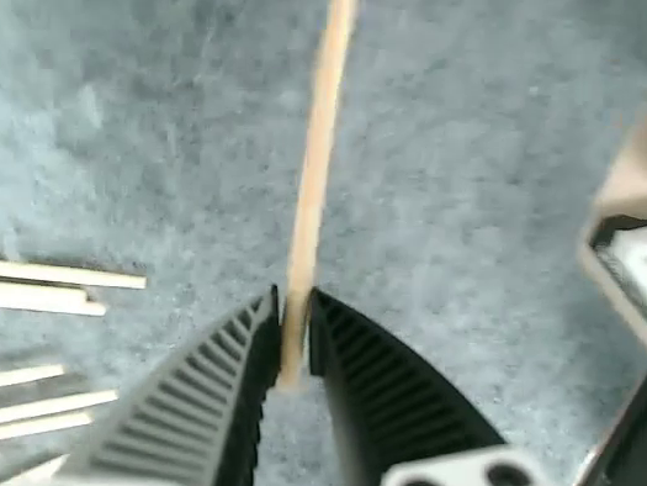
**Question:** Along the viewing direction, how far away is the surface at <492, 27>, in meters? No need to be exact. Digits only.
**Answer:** 0.19

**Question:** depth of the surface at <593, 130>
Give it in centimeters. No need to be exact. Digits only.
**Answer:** 19

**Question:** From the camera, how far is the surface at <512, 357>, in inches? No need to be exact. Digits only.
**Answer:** 9

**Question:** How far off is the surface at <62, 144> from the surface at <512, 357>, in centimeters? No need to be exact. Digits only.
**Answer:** 19

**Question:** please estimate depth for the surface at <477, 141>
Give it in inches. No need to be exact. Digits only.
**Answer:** 8

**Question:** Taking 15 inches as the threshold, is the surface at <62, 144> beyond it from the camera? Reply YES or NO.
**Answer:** NO

